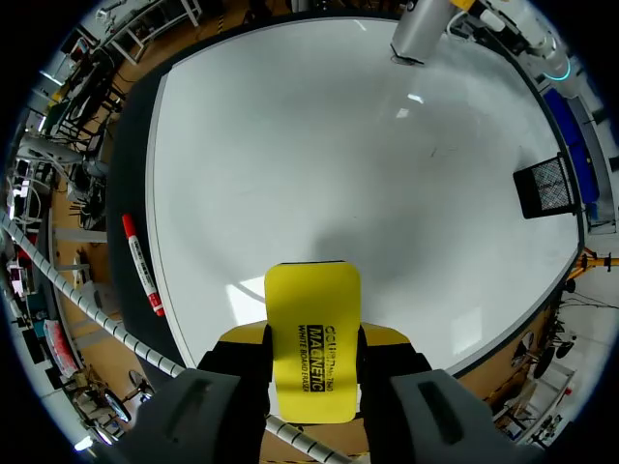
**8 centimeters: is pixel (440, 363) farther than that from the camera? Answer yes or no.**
Yes

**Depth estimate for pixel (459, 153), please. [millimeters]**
Pixel (459, 153) sits about 184 millimeters away.

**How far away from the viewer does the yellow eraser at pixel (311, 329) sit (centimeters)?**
Estimated at 9 centimeters.

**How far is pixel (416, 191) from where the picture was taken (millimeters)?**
I'd estimate 183 millimeters.

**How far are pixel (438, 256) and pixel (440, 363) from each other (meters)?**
About 0.13 meters, straight-line.

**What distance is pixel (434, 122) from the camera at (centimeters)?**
Its depth is about 19 centimeters.

